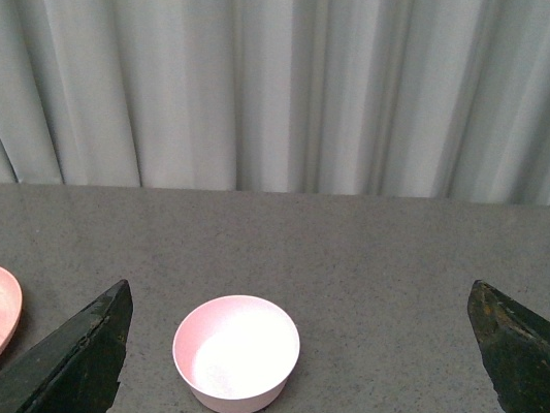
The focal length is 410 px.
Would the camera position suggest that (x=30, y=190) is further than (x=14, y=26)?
Yes

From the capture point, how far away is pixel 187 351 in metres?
0.413

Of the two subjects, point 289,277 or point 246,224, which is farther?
point 246,224

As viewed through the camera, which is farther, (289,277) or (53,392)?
(289,277)

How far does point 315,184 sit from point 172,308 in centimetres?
38.4

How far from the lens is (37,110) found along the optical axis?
670 millimetres

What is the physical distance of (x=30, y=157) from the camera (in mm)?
707

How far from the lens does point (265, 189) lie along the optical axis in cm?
76.2

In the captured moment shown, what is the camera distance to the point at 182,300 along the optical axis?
50.7cm

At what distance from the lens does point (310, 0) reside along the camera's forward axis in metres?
0.597

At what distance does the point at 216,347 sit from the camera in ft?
1.440

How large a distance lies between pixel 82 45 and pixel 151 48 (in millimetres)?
100

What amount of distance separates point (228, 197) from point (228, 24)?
28.4 cm

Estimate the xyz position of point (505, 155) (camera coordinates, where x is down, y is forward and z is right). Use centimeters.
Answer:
(-8.6, 70.3, 38.8)

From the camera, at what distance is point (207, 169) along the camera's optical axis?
72.9 cm

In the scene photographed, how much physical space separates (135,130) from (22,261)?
27.8 cm

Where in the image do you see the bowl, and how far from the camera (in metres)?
(235, 353), 0.436 metres

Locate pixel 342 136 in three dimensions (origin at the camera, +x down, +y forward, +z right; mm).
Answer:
(-119, 708, 114)
